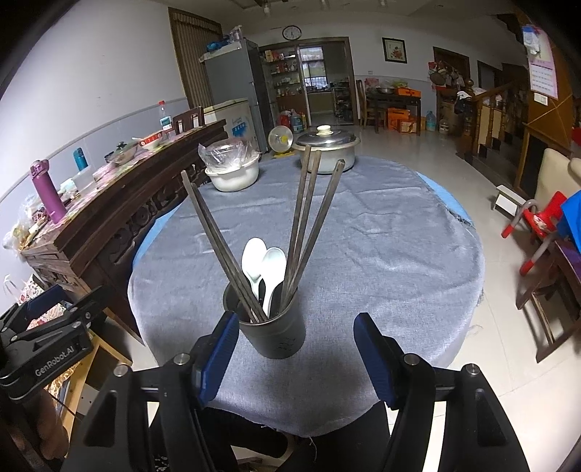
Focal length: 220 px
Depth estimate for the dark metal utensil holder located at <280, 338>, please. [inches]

About 9.1 inches from the camera.

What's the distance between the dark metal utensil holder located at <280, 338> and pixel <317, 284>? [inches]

Just about 5.5 inches.

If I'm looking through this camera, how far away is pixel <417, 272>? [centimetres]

Its depth is about 33.4 centimetres.

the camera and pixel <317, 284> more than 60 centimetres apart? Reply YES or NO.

NO

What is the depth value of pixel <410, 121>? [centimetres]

That's 319.9 centimetres.

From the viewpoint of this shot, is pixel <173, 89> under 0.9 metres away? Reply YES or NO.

NO

